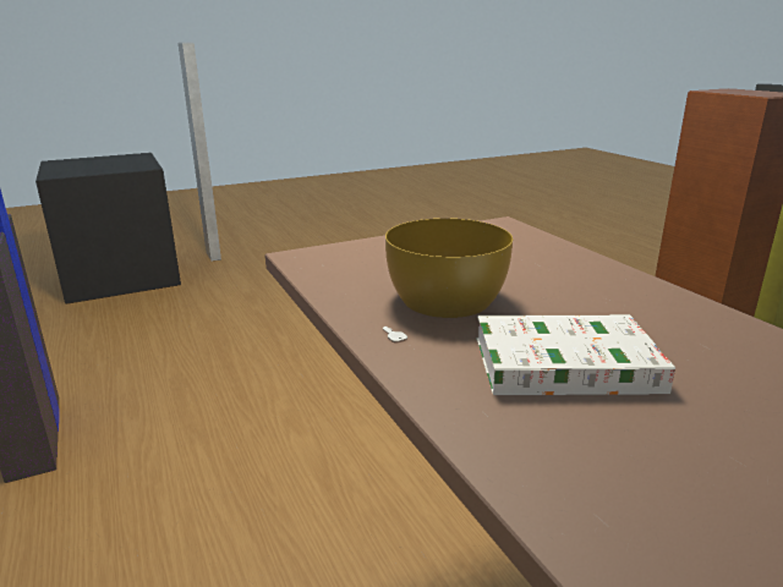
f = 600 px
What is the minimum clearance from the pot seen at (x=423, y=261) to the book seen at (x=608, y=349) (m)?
0.045
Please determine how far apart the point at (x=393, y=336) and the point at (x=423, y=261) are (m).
0.103
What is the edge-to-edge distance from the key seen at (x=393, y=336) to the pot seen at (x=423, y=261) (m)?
0.055
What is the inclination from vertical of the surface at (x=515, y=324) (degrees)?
90
